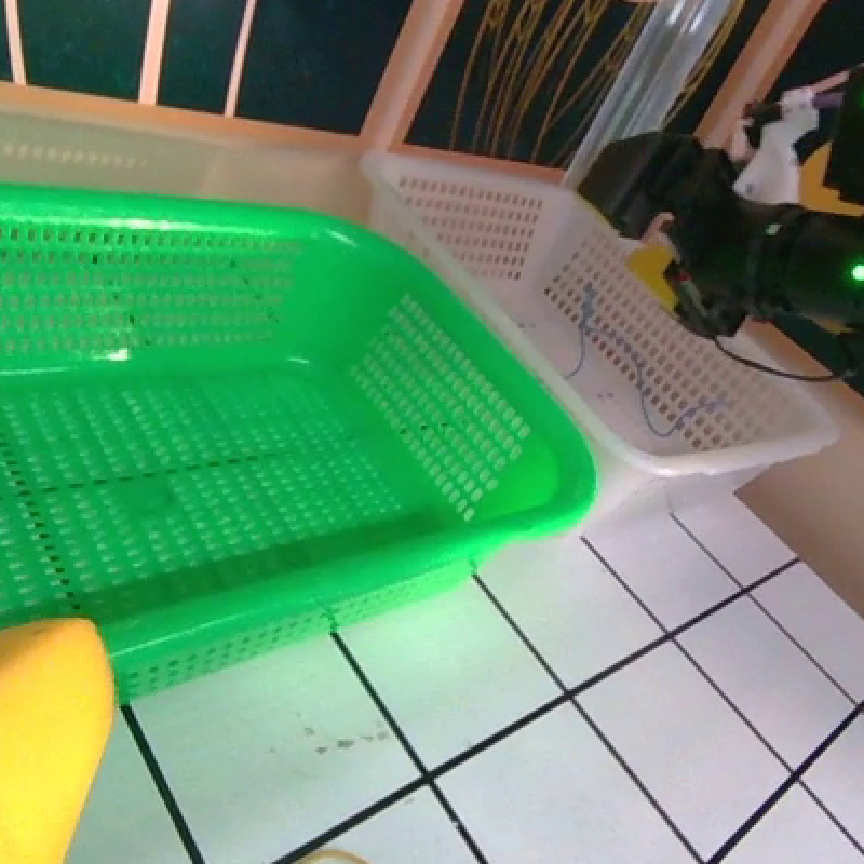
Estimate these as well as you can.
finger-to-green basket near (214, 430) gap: 41.6cm
